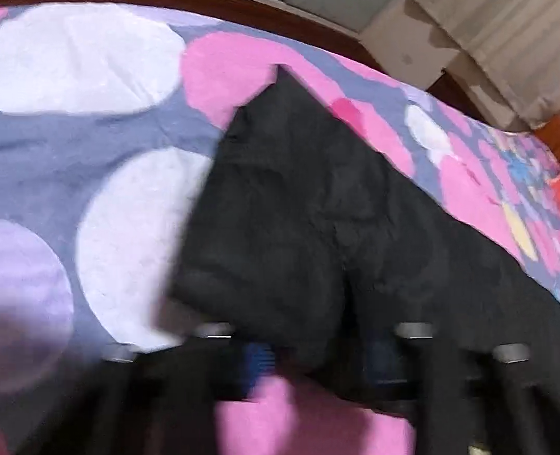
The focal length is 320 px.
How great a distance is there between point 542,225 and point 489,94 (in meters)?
1.354

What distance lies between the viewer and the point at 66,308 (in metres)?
0.072

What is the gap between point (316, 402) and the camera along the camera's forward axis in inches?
3.91

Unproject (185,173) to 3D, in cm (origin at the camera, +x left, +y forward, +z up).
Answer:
(3.5, 11.6, 1.9)

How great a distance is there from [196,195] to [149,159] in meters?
0.023

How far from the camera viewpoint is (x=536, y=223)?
44.4cm

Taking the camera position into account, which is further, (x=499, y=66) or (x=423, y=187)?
(x=499, y=66)

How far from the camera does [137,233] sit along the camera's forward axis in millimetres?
95

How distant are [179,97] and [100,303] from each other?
9.5 cm

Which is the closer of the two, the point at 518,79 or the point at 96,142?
the point at 96,142

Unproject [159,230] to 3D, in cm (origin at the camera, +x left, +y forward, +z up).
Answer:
(3.9, 10.0, -0.1)

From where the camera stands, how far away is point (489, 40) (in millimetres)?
1243

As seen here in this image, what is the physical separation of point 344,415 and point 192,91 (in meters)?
0.150

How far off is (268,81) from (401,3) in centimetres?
214.1

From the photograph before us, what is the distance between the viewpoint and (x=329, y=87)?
8.19 inches

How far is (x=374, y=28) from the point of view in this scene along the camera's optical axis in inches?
71.82

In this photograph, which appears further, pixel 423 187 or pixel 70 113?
pixel 423 187

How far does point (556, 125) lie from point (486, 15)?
2.377ft

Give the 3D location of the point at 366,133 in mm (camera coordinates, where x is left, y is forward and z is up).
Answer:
(-56, 198, 61)

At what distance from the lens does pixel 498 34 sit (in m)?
1.193

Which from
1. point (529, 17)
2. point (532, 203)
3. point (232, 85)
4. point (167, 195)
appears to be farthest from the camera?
point (529, 17)

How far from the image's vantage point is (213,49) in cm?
16.4

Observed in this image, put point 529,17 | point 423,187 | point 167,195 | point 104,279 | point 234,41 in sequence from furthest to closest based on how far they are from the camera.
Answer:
point 529,17
point 423,187
point 234,41
point 167,195
point 104,279
